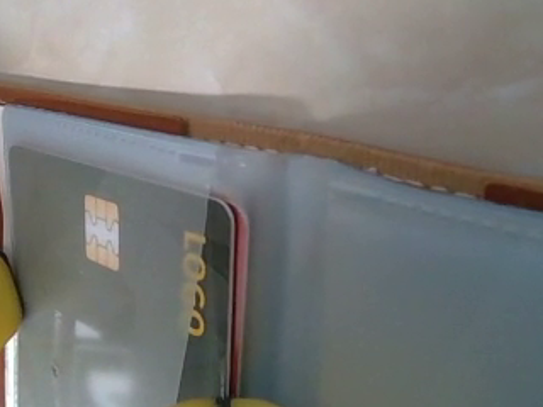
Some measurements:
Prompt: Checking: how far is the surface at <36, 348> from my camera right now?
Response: Around 133 millimeters.

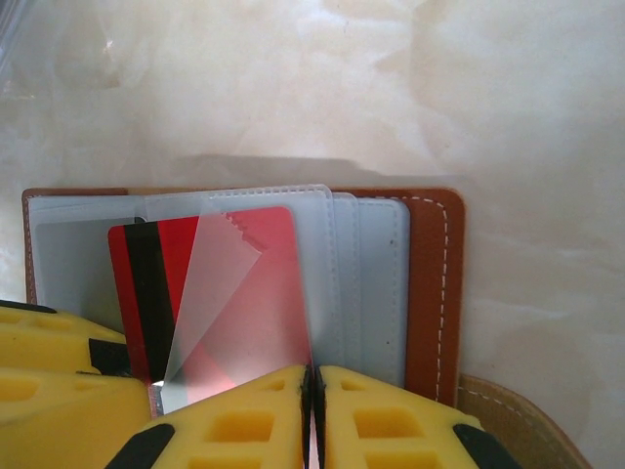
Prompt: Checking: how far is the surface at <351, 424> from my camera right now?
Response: Around 63 millimeters.

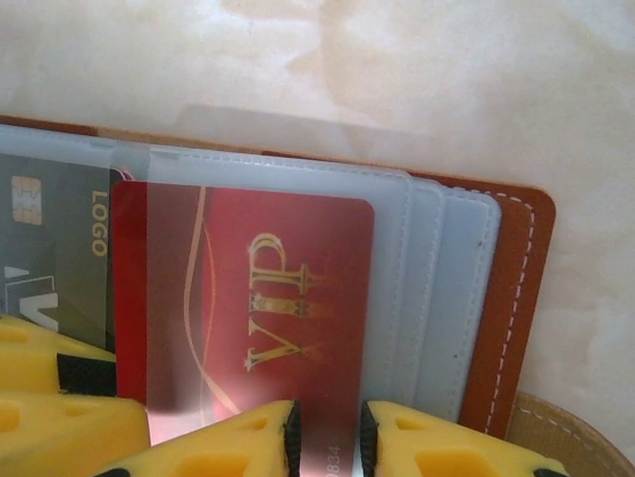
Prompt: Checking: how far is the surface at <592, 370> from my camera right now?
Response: Around 84 millimeters.

